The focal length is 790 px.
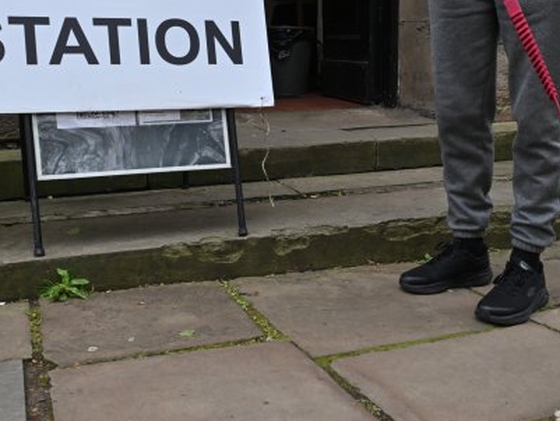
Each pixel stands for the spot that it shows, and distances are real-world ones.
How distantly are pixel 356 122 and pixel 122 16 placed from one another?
196cm

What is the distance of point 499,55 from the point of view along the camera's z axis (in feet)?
14.3

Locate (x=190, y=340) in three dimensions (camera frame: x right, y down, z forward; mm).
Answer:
(-273, 402, 2536)

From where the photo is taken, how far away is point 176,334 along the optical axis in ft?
8.47

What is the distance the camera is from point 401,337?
2522 millimetres

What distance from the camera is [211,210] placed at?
3436mm

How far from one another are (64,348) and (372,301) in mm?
1034

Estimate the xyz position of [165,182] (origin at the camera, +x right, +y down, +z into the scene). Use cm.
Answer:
(-52, -13, 375)

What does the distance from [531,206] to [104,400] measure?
1453 mm

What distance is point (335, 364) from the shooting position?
92.5 inches

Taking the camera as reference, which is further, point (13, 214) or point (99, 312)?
point (13, 214)

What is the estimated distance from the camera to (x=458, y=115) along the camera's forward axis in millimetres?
2686

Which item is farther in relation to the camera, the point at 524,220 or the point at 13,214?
the point at 13,214

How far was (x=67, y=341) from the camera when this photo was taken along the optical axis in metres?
2.53

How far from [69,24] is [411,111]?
8.56 ft

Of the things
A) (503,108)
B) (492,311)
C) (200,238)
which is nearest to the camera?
(492,311)

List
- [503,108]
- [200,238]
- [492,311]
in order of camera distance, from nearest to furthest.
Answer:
[492,311], [200,238], [503,108]

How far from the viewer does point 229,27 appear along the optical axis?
10.1 feet

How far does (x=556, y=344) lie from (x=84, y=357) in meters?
1.43

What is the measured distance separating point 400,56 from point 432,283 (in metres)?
2.54

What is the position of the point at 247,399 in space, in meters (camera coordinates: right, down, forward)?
(-0.08, 0.50, 2.15)

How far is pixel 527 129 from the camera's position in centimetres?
252

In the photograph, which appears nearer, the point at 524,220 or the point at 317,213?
the point at 524,220
